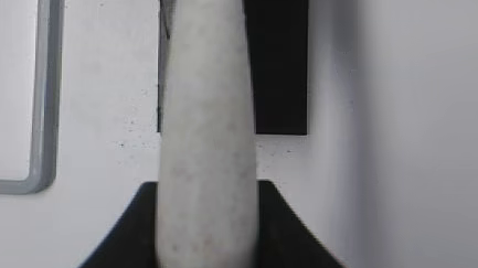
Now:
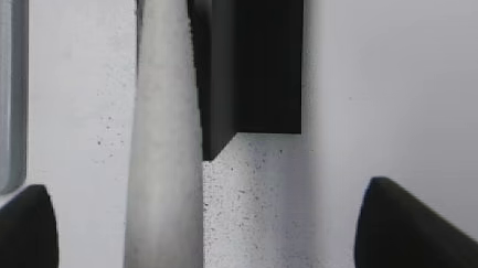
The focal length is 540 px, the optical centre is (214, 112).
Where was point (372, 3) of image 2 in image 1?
[370, 18]
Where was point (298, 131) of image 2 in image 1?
[304, 133]
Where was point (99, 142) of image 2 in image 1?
[123, 145]
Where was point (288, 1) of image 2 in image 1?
[294, 16]
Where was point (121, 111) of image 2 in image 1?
[143, 116]
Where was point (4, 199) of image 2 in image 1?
[36, 197]
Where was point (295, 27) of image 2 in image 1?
[300, 38]
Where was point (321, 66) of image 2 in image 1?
[324, 74]
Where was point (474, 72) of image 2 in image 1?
[464, 79]
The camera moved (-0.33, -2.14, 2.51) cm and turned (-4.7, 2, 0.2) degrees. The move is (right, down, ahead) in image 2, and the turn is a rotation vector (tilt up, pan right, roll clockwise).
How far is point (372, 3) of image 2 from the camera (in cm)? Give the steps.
Same point in image 1: (370, 18)
Lens distortion: small
With the camera's turn undone = (370, 18) rotated by (4.7, -2, -0.2) degrees = (352, -28)
Parallax in y = -28 - 3 = -31 px
Pixels from centre = -28 - 112 = -140 px
Depth = (focal length · move down - pixels from centre · move ahead) / parallax = (540 · (-2.14) - (-140) · 2.51) / (-31) = (-1155.6 - (-351.4)) / (-31) = -804.2 / (-31) = 25.9 cm
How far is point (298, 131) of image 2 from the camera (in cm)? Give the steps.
Same point in image 1: (304, 133)
Lens distortion: small
With the camera's turn undone = (304, 133) rotated by (4.7, -2, -0.2) degrees = (285, 88)
Parallax in y = 88 - 131 = -43 px
Pixels from centre = 88 - 112 = -24 px
Depth = (focal length · move down - pixels from centre · move ahead) / parallax = (540 · (-2.14) - (-24) · 2.51) / (-43) = (-1155.6 - (-60.24)) / (-43) = -1095.36 / (-43) = 25.5 cm
